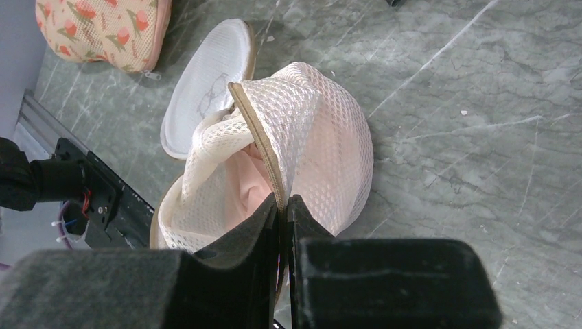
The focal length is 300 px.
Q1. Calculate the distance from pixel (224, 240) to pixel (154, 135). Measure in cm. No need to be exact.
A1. 36

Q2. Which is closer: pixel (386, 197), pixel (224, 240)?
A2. pixel (224, 240)

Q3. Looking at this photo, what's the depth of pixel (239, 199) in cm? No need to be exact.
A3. 27

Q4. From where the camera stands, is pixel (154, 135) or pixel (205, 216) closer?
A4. pixel (205, 216)

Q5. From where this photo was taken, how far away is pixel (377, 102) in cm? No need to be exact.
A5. 26

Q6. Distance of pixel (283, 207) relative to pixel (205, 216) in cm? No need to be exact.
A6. 14

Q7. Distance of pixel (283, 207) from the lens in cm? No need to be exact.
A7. 13

